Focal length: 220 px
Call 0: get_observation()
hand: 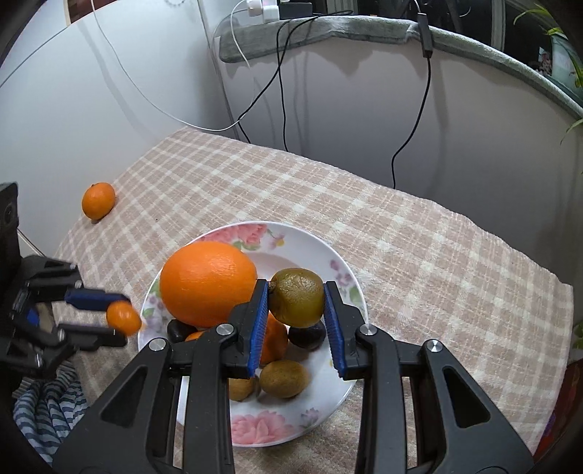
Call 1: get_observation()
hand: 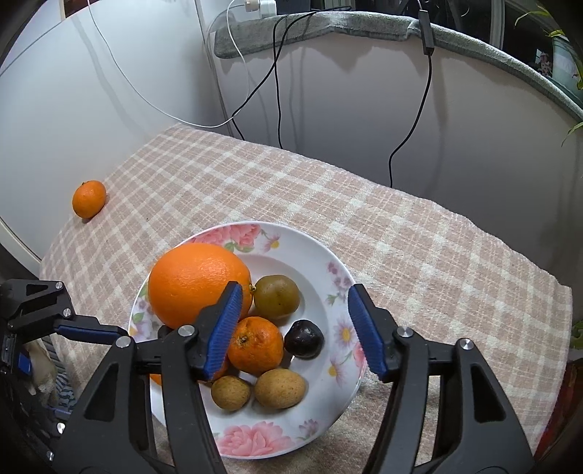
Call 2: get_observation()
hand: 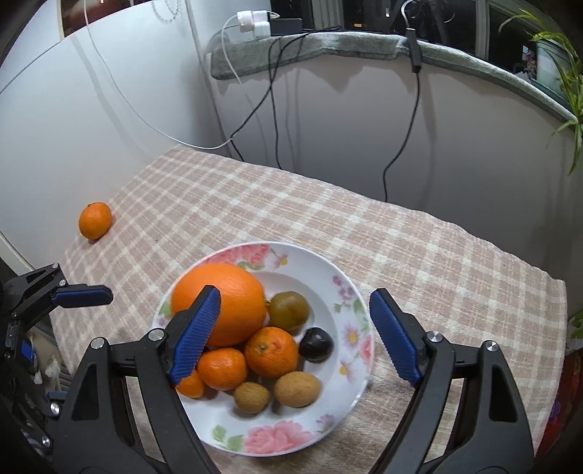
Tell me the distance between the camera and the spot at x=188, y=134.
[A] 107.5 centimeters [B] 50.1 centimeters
[B]
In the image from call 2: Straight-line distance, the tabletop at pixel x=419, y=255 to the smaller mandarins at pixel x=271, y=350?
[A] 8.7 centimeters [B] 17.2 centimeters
[B]
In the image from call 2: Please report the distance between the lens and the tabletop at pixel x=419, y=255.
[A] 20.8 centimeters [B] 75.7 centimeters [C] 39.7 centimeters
[A]
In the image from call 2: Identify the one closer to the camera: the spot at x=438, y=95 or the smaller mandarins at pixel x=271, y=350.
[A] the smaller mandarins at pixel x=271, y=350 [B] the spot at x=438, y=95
[A]
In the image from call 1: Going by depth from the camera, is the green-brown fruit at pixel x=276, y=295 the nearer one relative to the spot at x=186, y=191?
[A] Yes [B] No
[A]
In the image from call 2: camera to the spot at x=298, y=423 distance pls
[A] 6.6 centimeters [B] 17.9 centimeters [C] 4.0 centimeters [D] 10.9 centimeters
[D]
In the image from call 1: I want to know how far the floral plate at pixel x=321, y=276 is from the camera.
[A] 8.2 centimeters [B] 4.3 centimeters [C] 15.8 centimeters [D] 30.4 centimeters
[C]
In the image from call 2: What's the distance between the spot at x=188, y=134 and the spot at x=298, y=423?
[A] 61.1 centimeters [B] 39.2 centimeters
[A]
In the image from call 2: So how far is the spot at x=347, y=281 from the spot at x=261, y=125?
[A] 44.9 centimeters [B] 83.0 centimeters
[A]
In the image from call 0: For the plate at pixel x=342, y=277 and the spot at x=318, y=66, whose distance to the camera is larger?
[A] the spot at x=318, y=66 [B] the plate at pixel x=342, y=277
[A]
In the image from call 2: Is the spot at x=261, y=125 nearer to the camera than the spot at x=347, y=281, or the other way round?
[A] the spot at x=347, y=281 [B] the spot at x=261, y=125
[A]
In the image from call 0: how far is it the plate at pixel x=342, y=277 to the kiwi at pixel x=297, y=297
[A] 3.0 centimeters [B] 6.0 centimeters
[B]
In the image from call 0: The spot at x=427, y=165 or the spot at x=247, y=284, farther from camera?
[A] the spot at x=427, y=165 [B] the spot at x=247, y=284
[A]
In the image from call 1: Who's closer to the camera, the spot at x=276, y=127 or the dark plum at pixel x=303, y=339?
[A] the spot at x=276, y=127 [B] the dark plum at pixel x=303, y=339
[B]
